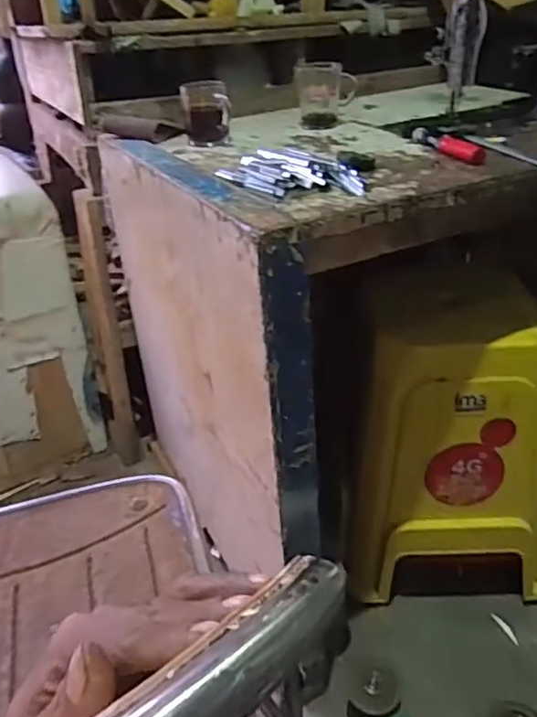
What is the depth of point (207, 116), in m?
0.86
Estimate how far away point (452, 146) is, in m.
0.77
